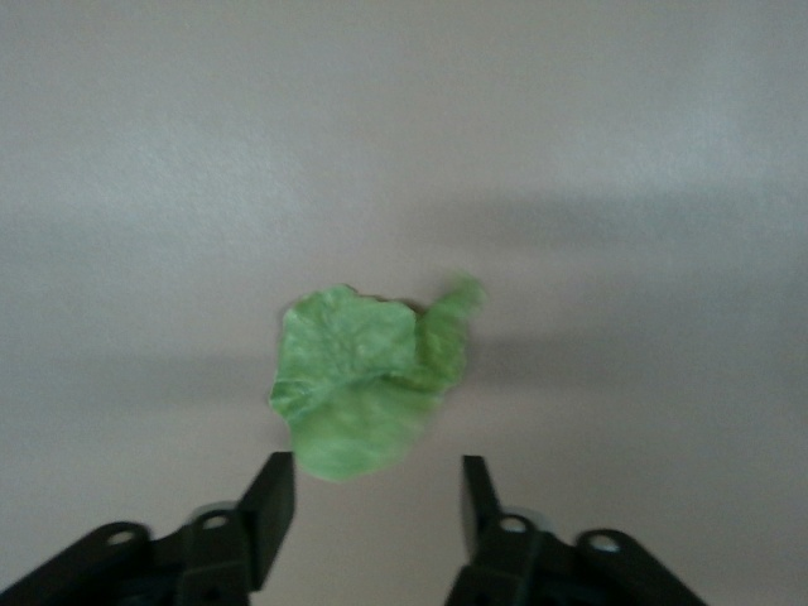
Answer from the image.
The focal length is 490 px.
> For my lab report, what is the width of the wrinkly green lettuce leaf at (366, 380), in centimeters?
11.5cm
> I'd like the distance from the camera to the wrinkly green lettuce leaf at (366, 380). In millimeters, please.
300mm
